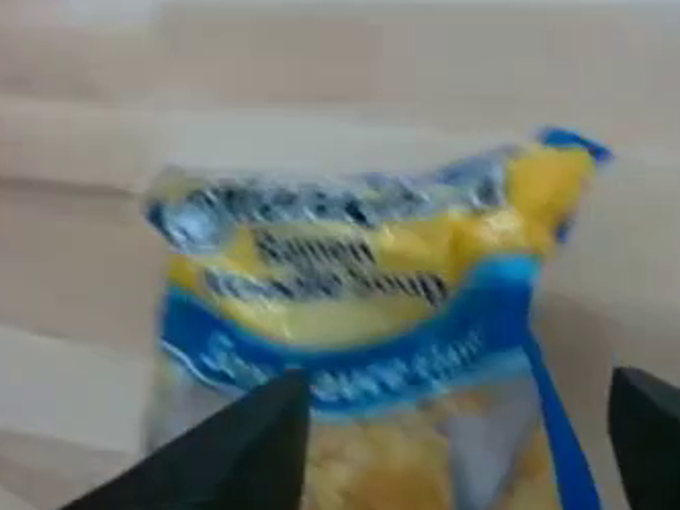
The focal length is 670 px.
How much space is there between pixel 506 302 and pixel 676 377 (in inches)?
2.56

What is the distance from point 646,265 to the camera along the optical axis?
0.17 metres

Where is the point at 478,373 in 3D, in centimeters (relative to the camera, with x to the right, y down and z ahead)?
(2.8, 2.4, 13.4)

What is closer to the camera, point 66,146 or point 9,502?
point 9,502

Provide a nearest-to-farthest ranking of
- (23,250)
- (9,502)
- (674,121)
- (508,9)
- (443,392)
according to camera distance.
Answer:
(443,392) → (674,121) → (508,9) → (9,502) → (23,250)

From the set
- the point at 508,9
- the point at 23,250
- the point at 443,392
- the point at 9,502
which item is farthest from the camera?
the point at 23,250

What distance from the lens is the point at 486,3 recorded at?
210 millimetres

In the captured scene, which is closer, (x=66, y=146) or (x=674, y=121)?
(x=674, y=121)

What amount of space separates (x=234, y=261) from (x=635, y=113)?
117mm

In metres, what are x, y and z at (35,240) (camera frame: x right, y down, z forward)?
(-0.114, -0.005, 0.266)

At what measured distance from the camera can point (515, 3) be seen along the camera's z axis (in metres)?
0.21

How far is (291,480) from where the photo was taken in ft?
0.31

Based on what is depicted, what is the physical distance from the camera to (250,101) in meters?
0.24

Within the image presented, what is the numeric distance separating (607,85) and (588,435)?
9.9cm

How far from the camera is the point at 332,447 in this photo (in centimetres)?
14.2

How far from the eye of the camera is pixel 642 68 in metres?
0.18

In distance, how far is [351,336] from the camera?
5.56 inches

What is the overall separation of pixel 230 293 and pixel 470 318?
0.179 feet

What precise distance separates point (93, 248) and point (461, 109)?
0.14 m

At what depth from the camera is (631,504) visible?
0.299 feet

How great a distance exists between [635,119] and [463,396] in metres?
0.10

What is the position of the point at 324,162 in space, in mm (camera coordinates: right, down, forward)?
(-4, -30, 220)

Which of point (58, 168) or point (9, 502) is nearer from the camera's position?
point (9, 502)
